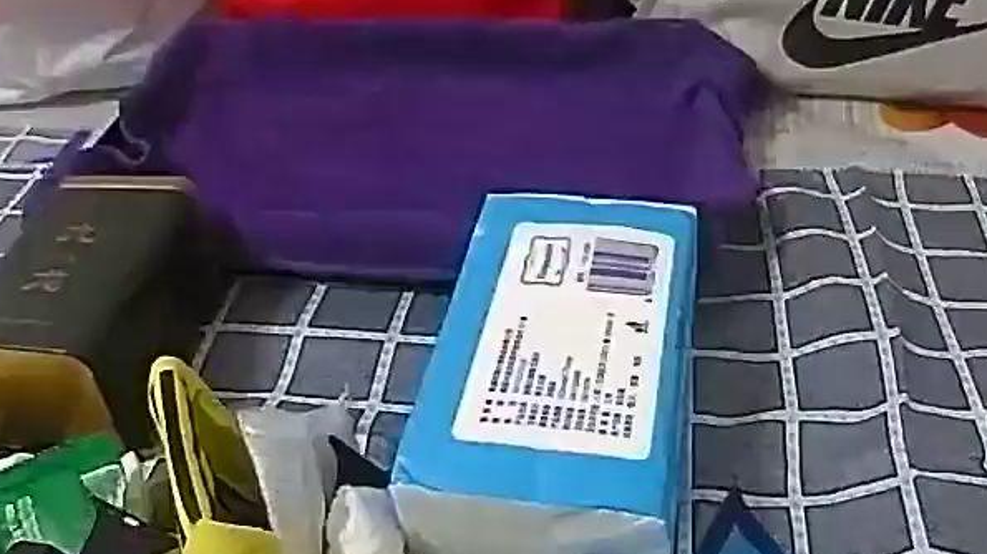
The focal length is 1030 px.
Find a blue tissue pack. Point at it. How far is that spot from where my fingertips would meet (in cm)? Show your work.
Where the fingertips would meet: at (533, 543), depth: about 12.9 cm
Blue tissue pack: at (546, 438), depth: about 32.5 cm
Forward = object depth - fingertip depth = 32.5 - 12.9 = 19.6 cm
Right of the fingertips: about 0.6 cm
Down from the fingertips: about 2.0 cm
Straight-line distance = sqrt(forward^2 + right^2 + down^2) = sqrt(19.6^2 + 0.6^2 + 2.0^2) = 19.7 cm
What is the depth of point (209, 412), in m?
0.354
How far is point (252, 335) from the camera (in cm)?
45.4
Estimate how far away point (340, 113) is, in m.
0.600
